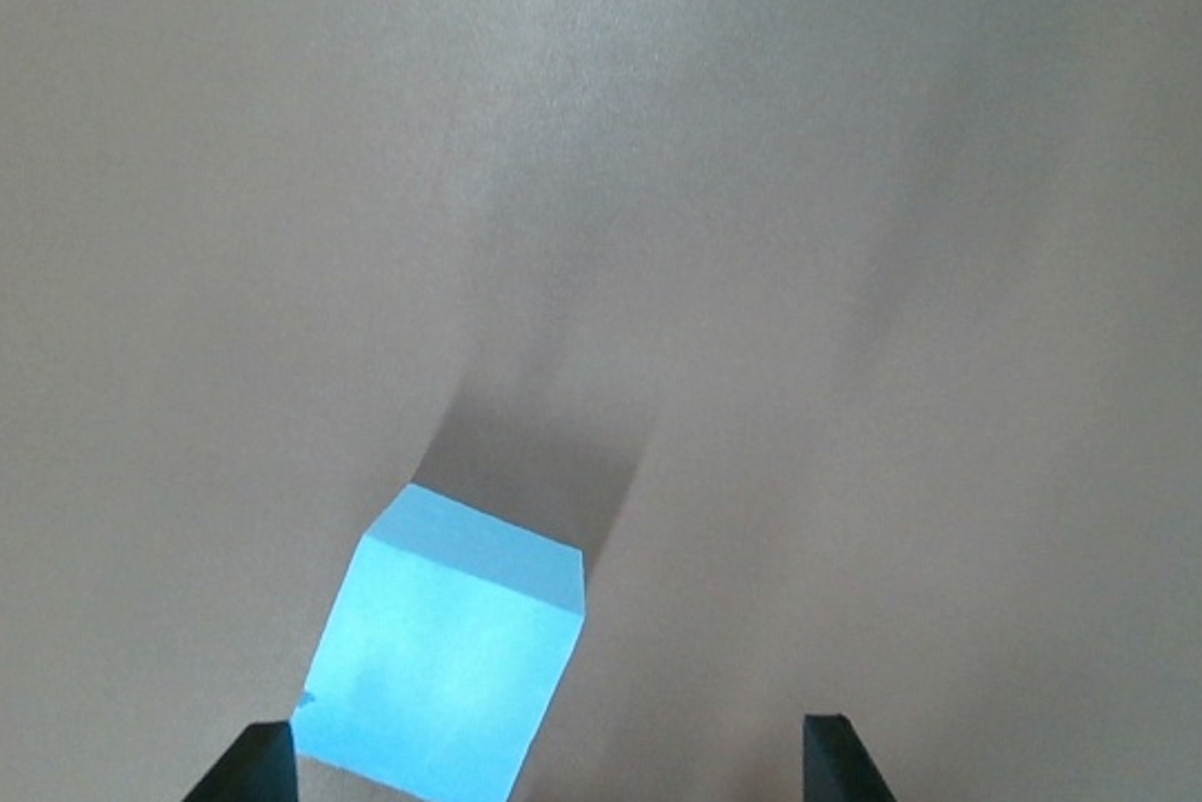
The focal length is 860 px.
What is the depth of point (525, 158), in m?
0.255
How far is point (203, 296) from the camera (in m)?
0.257
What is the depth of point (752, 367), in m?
0.266
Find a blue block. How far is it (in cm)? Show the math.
Position in the image: (456, 618)
Endpoints: (334, 609), (551, 696)
Size in pixels = sqrt((551 - 334)**2 + (696 - 609)**2) = 234 px
True size ~ 5.9 cm
Distance from the camera = focal length * true size / size in pixels = 860 * 5.9 / 234 = 21.7 cm
